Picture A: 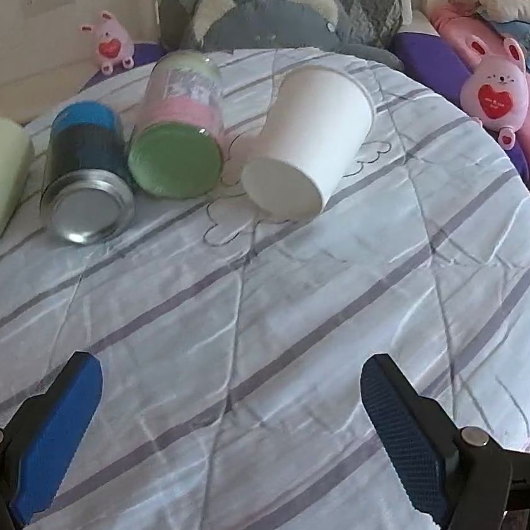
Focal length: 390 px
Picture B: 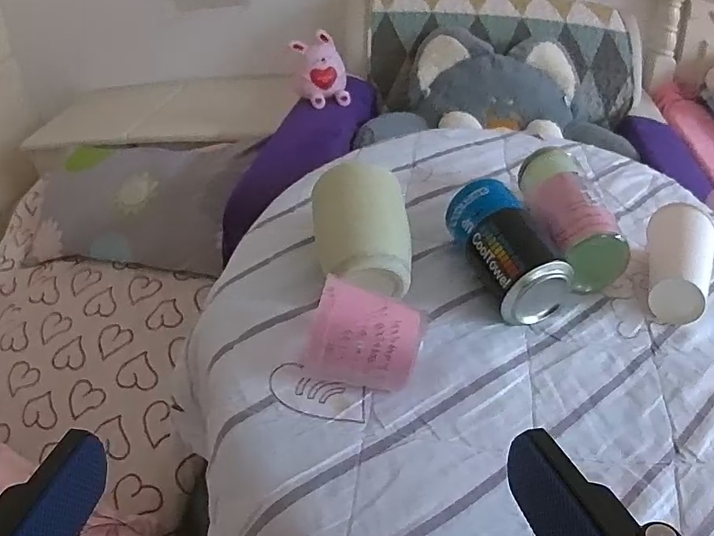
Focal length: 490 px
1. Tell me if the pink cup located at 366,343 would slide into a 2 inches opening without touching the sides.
No
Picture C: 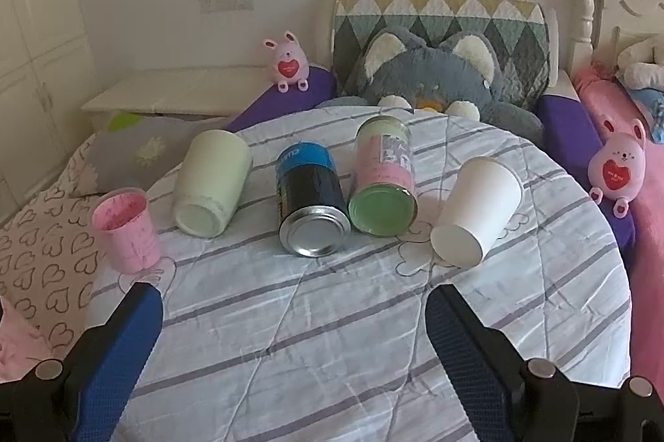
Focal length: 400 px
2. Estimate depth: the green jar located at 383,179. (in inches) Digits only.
13.9
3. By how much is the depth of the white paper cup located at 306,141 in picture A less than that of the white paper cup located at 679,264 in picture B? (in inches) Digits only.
3.4
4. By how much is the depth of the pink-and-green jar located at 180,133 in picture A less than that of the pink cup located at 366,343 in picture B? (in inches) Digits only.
1.9
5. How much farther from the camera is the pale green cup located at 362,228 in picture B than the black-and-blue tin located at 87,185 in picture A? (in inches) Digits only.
4.8
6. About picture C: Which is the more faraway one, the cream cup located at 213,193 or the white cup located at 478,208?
cream cup
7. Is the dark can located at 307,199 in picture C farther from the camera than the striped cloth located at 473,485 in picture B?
Yes
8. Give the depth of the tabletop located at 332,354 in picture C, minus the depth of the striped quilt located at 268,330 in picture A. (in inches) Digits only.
3.4
